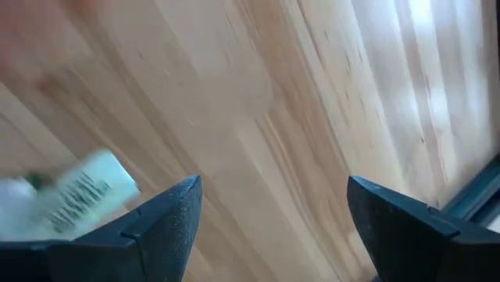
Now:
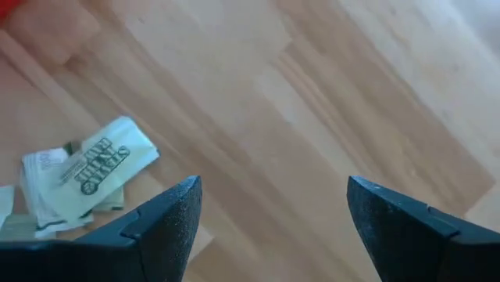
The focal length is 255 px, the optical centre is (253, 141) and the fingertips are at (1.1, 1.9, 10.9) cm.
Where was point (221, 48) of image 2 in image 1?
[215, 99]
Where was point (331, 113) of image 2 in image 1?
[289, 168]
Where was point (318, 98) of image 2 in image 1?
[283, 155]
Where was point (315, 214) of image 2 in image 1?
[262, 240]
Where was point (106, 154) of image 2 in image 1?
[84, 190]
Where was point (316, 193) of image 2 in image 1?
[266, 225]
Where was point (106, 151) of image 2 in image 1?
[84, 187]
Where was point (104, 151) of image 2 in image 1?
[81, 187]
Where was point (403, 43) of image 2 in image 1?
[347, 122]
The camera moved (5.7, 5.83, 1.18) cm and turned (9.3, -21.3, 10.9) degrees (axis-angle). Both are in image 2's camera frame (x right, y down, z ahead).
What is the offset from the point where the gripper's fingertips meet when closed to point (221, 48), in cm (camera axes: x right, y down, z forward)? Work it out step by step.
Same point in image 1: (215, 99)
Lens distortion: small
Corrected for the turn = (215, 99) rotated by (-9.3, 21.3, -10.9) degrees = (307, 140)
Parallax in y = 140 - 48 = 92 px
Pixels from centre = 140 - 141 = -1 px
Depth = (focal length * move down - pixels from centre * move ahead) / parallax = (255 * 5.83 - (-1) * 1.18) / 92 = (1486.65 - (-1.18)) / 92 = 1487.83 / 92 = 16.2 cm
Right of the camera = (x - centre x) * depth / focal length = (221 - 253) * 16.2 / 255 = -2.0 cm
Down from the camera = (y - centre y) * depth / focal length = (48 - 141) * 16.2 / 255 = -5.9 cm
From the fingertips = (right, down, depth) - fingertips = (-2.0, -5.9, 16.2) - (1.1, 1.9, 10.9) = (-3.1, -7.8, 5.3) cm
Would the fingertips close on that exact spot? no
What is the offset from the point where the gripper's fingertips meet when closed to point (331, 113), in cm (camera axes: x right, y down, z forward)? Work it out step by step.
Same point in image 1: (289, 168)
Lens distortion: small
Corrected for the turn = (289, 168) rotated by (-9.3, 21.3, -10.9) degrees = (409, 199)
Parallax in y = 199 - 113 = 86 px
Pixels from centre = 199 - 141 = 58 px
Depth = (focal length * move down - pixels from centre * move ahead) / parallax = (255 * 5.83 - 58 * 1.18) / 86 = (1486.65 - 68.44) / 86 = 1418.21 / 86 = 16.5 cm
Right of the camera = (x - centre x) * depth / focal length = (331 - 253) * 16.5 / 255 = 5.0 cm
Down from the camera = (y - centre y) * depth / focal length = (113 - 141) * 16.5 / 255 = -1.8 cm
From the fingertips = (right, down, depth) - fingertips = (5.0, -1.8, 16.5) - (1.1, 1.9, 10.9) = (3.9, -3.7, 5.6) cm
Would the fingertips close on that exact spot? no
